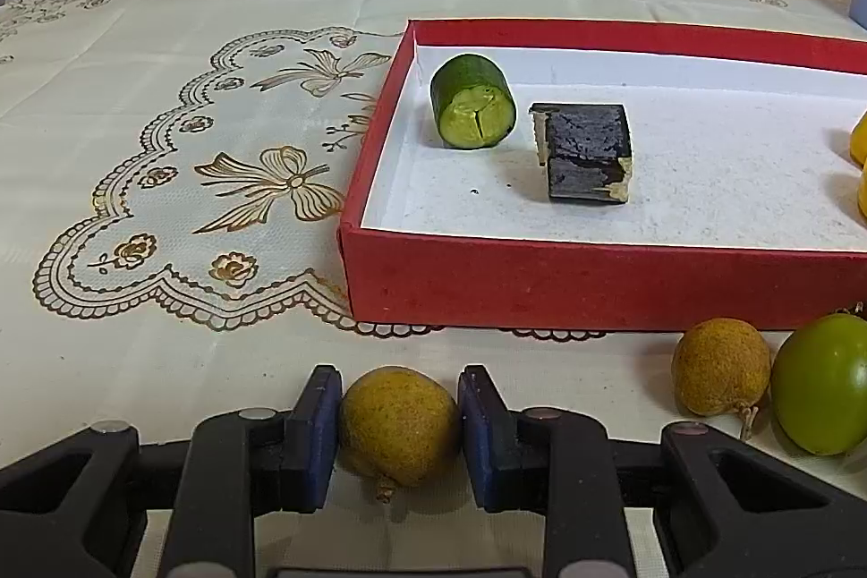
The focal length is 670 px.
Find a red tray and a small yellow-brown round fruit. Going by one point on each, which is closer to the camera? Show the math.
Red tray: at (674, 290), depth ≈ 17.3 cm
Small yellow-brown round fruit: at (398, 426), depth ≈ 12.9 cm
Comparison: 12.9 < 17.3
Closer to the camera: small yellow-brown round fruit
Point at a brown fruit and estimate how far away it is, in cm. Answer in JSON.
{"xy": [720, 366], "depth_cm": 15.1}
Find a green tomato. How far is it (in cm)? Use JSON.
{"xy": [832, 384], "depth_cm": 13.3}
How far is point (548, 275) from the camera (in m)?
0.177
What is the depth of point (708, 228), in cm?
22.6
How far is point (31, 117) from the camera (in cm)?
35.1
